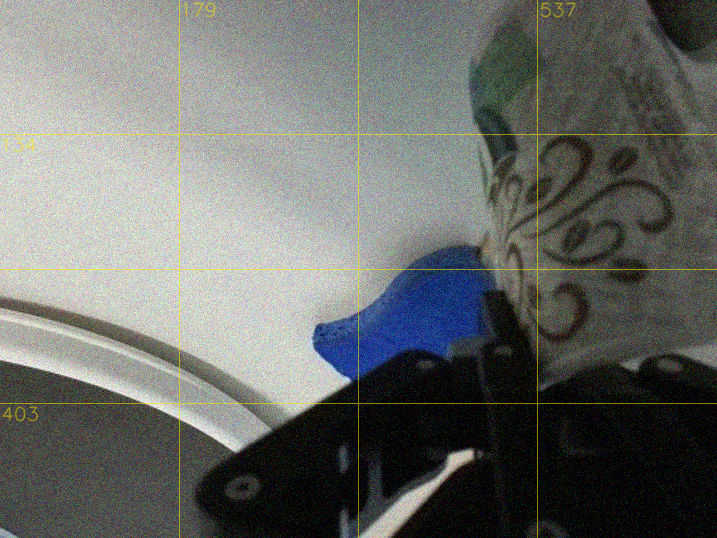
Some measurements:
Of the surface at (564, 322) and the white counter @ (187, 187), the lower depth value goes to the surface at (564, 322).
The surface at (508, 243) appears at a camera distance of 140 millimeters.
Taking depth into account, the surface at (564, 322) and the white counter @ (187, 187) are 217 millimeters apart.
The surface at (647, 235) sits 113 millimeters from the camera.
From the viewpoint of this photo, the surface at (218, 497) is 84 millimeters away.
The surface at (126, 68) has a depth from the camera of 245 millimeters.
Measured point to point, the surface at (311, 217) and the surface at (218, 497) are 219 millimeters apart.
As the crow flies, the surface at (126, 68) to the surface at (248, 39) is 54 millimeters.
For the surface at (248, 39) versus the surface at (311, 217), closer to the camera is the surface at (248, 39).
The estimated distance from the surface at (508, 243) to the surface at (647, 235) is 35 millimeters.
